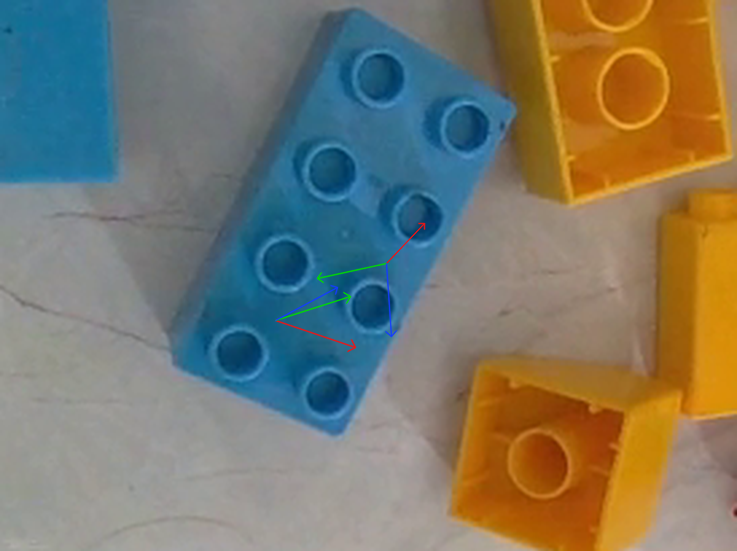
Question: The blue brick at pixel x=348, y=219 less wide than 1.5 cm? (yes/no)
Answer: No.

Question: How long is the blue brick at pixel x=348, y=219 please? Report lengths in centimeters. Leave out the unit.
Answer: 6.3

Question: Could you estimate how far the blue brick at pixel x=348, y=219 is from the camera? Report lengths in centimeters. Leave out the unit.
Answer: 16.9

